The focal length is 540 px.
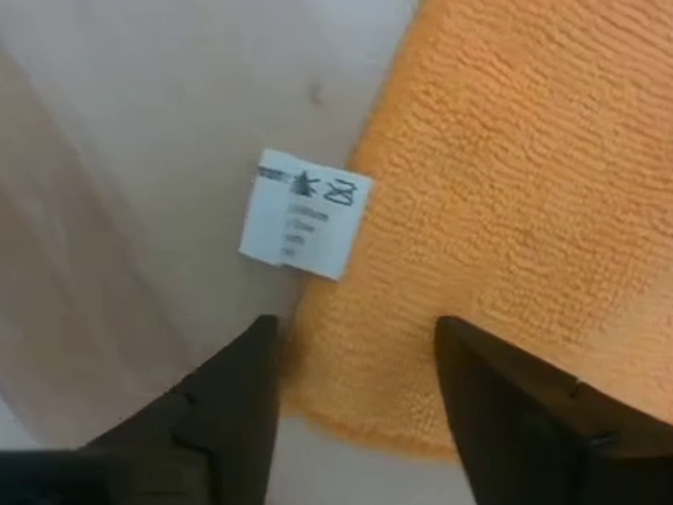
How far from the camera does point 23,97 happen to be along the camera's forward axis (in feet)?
0.269

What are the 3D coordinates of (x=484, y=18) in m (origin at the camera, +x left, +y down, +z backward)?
(-0.026, -0.041, -0.095)

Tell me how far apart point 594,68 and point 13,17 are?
0.099 metres

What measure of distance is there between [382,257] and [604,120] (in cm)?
4.9

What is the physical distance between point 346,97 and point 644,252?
0.218ft

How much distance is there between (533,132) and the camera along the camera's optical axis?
0.329 feet

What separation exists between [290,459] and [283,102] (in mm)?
69

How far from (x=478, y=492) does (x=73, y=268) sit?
78 millimetres

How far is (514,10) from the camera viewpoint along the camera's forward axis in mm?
95

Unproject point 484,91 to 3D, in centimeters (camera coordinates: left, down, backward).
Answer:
(-2.7, -2.9, -9.7)

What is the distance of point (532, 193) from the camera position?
0.103 m

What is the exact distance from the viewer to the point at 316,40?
0.090m

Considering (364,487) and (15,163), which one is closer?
(15,163)

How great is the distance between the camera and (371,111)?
9.5 centimetres

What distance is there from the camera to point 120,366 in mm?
95

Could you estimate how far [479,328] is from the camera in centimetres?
10.8

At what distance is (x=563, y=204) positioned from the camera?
10.4 cm

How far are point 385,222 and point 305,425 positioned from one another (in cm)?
4.3

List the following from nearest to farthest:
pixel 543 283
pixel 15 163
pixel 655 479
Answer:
pixel 655 479 < pixel 15 163 < pixel 543 283

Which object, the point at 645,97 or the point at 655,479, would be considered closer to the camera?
the point at 655,479

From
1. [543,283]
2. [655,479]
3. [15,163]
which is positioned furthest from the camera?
[543,283]

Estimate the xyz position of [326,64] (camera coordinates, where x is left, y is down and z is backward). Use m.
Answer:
(0.002, -0.032, -0.091)
